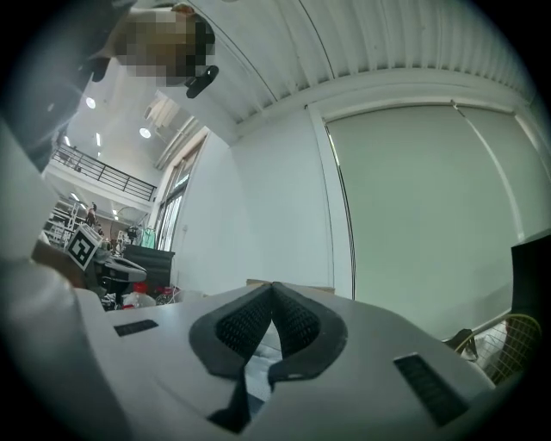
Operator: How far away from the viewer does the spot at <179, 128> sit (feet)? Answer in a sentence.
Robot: It's about 11 feet away.
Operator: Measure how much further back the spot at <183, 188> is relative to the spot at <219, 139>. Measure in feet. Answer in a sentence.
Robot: The spot at <183, 188> is farther by 3 feet.
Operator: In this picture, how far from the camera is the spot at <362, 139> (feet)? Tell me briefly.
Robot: Roughly 3 feet from the viewpoint.
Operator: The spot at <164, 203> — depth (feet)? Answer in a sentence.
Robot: It's about 13 feet away.
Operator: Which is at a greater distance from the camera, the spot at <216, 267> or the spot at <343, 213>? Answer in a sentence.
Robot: It's the spot at <216, 267>.
